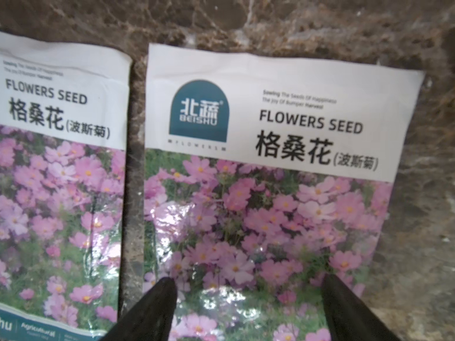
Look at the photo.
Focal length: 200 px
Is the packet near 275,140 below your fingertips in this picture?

No.

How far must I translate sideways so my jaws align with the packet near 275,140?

1.1 cm right.

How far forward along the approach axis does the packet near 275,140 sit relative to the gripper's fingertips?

Roughly 2.2 cm.

